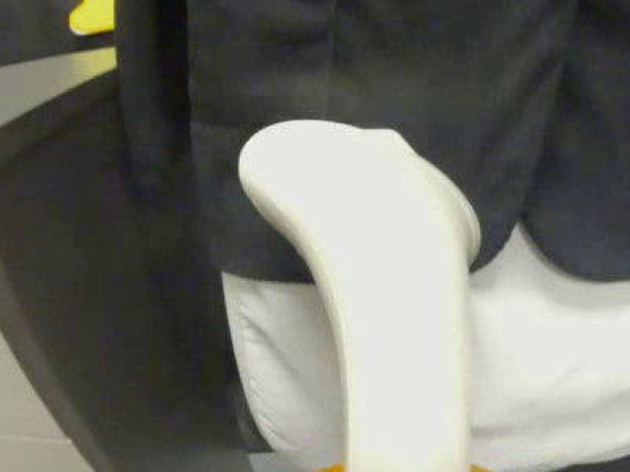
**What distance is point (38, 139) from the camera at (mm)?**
180

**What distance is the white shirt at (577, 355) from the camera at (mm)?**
274

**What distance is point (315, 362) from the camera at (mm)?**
277

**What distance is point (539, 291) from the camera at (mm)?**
264

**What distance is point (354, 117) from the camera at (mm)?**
225

